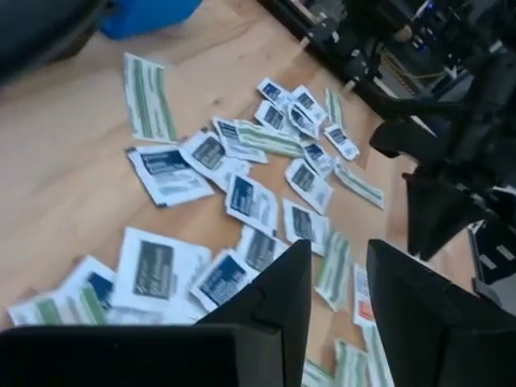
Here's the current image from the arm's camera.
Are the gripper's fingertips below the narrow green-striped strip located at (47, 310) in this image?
no
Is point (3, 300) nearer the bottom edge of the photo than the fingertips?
yes
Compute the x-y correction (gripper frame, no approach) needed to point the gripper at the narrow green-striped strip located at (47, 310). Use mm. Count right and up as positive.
[-134, -51]
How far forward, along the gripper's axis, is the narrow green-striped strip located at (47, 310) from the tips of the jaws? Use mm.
38
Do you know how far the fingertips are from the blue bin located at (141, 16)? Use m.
0.300
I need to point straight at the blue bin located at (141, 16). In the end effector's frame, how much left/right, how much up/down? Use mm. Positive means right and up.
[-156, 100]
